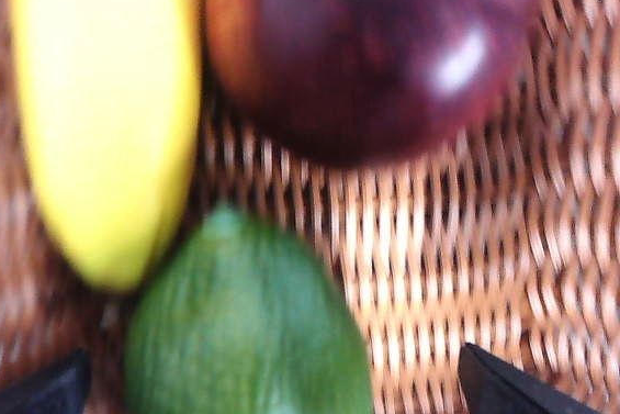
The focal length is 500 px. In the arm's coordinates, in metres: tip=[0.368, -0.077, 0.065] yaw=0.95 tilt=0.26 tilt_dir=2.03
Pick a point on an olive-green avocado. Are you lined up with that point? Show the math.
Olive-green avocado: pixel (248, 360)
Where the gripper would land: (281, 359)
Error right in the picture ≈ -0.009 m
Error up in the picture ≈ 0.009 m
Picture right, in the arm's axes = (cos(yaw), sin(yaw)) = (cos(0.95), sin(0.95)) = (0.582, 0.813)
Picture up, in the arm's axes = (-sin(yaw), cos(yaw)) = (-0.813, 0.582)
Move = error right × picture right + error up × picture up = -0.009 × (0.582, 0.813) + 0.009 × (-0.813, 0.582) = (-0.013, -0.002) m
Goal = tip + move = (0.368, -0.077) + (-0.013, -0.002) = (0.355, -0.079) m
Distance to move = √((-0.013)² + (-0.002)²) = 0.013 m
Lined up (within 0.02 m)? 0.013 < 0.02, so yes
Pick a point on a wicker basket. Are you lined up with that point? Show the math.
Wicker basket: pixel (444, 261)
Where the gripper would land: (281, 359)
Error right in the picture ≈ 0.058 m
Error up in the picture ≈ 0.017 m
Picture right, in the arm's axes = (cos(yaw), sin(yaw)) = (cos(0.95), sin(0.95)) = (0.582, 0.813)
Picture up, in the arm's axes = (-sin(yaw), cos(yaw)) = (-0.813, 0.582)
Move = error right × picture right + error up × picture up = 0.058 × (0.582, 0.813) + 0.017 × (-0.813, 0.582) = (0.020, 0.057) m
Goal = tip + move = (0.368, -0.077) + (0.020, 0.057) = (0.388, -0.020) m
Distance to move = √(0.020² + 0.057²) = 0.060 m
Lined up (within 0.02 m)? 0.060 ≥ 0.02, so no
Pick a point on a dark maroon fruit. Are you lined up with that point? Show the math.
Dark maroon fruit: pixel (368, 53)
Where the gripper would land: (281, 359)
Error right in the picture ≈ 0.013 m
Error up in the picture ≈ 0.067 m
Picture right, in the arm's axes = (cos(yaw), sin(yaw)) = (cos(0.95), sin(0.95)) = (0.582, 0.813)
Picture up, in the arm's axes = (-sin(yaw), cos(yaw)) = (-0.813, 0.582)
Move = error right × picture right + error up × picture up = 0.013 × (0.582, 0.813) + 0.067 × (-0.813, 0.582) = (-0.047, 0.050) m
Goal = tip + move = (0.368, -0.077) + (-0.047, 0.050) = (0.321, -0.027) m
Distance to move = √((-0.047)² + 0.050²) = 0.069 m
Lined up (within 0.02 m)? 0.069 ≥ 0.02, so no
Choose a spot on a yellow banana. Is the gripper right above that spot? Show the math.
Yellow banana: pixel (105, 120)
Where the gripper would land: (281, 359)
Error right in the picture ≈ -0.037 m
Error up in the picture ≈ 0.057 m
Picture right, in the arm's axes = (cos(yaw), sin(yaw)) = (cos(0.95), sin(0.95)) = (0.582, 0.813)
Picture up, in the arm's axes = (-sin(yaw), cos(yaw)) = (-0.813, 0.582)
Move = error right × picture right + error up × picture up = -0.037 × (0.582, 0.813) + 0.057 × (-0.813, 0.582) = (-0.068, 0.003) m
Goal = tip + move = (0.368, -0.077) + (-0.068, 0.003) = (0.300, -0.074) m
Distance to move = √((-0.068)² + 0.003²) = 0.068 m
Lined up (within 0.02 m)? 0.068 ≥ 0.02, so no
